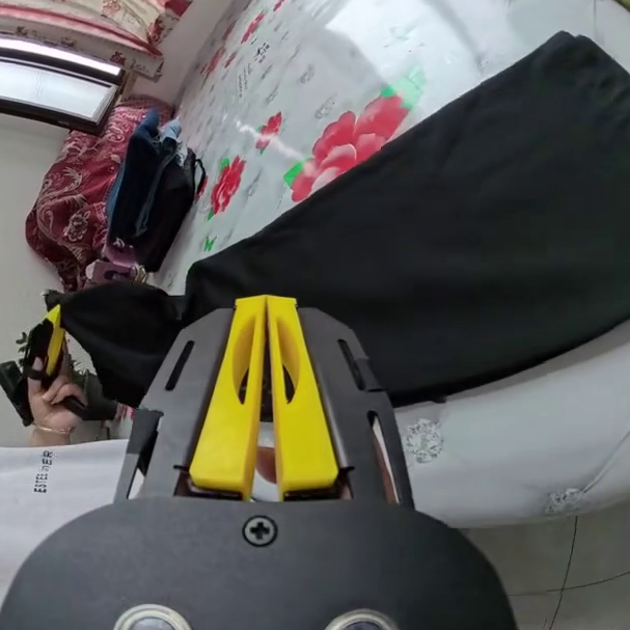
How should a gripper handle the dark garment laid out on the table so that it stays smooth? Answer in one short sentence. Pinch it gently by an edge or corner and move it slowly so the cloth doesn't bunch up.
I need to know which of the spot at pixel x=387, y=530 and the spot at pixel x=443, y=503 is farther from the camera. the spot at pixel x=443, y=503
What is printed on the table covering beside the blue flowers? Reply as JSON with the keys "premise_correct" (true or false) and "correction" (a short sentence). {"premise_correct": false, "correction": "The large flowers on the covering are red and pink, not blue."}
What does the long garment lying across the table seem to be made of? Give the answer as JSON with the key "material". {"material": "fabric"}
